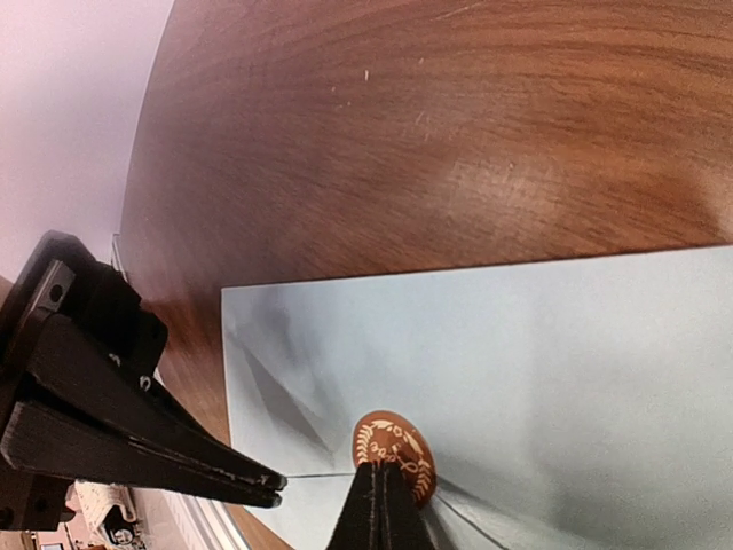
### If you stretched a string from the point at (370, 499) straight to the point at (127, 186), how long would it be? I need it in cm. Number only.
52.7

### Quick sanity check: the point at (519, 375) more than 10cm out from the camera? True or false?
False.

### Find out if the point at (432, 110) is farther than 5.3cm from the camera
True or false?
True.

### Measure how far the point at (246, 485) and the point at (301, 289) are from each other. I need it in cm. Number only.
6.4

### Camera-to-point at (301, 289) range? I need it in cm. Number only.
12.6

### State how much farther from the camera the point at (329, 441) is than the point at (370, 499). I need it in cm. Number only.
4.2

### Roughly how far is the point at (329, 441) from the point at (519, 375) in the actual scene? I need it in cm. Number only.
6.8

